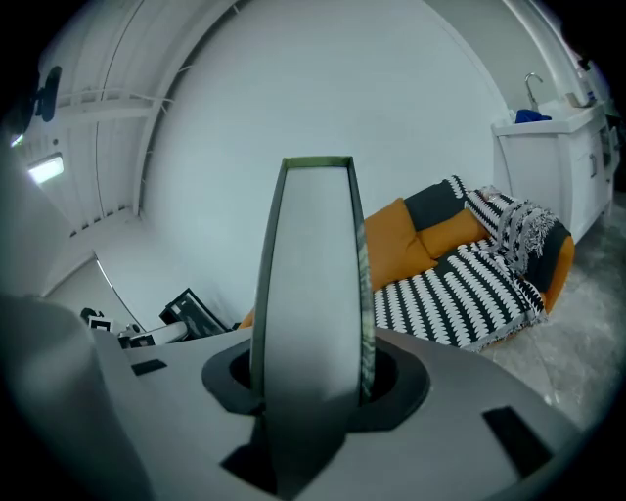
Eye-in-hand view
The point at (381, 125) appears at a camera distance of twenty-four inches.
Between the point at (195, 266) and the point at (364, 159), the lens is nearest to the point at (364, 159).
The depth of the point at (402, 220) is twenty-six inches.
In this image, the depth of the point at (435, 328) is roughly fifteen inches.
